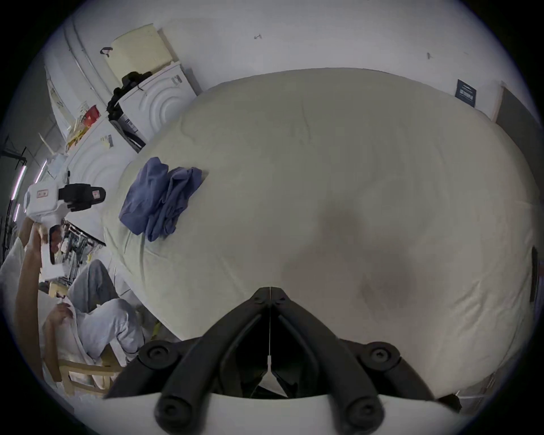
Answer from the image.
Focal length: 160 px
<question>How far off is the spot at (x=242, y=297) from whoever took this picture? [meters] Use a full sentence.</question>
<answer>Seen from the camera, the spot at (x=242, y=297) lies at a depth of 0.174 meters.</answer>
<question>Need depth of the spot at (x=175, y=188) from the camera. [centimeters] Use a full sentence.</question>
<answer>From the lens, the spot at (x=175, y=188) is about 25.5 centimeters away.</answer>
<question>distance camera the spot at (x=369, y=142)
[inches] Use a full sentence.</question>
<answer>From the lens, the spot at (x=369, y=142) is about 8.8 inches away.</answer>
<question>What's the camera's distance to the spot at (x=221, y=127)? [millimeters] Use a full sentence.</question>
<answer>The camera is separated from the spot at (x=221, y=127) by 383 millimeters.</answer>
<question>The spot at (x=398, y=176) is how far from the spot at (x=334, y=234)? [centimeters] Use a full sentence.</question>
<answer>A string stretched from the spot at (x=334, y=234) to the spot at (x=398, y=176) would measure 13.7 centimeters.</answer>
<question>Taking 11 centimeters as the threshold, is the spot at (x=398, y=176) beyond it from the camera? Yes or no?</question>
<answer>Yes.</answer>
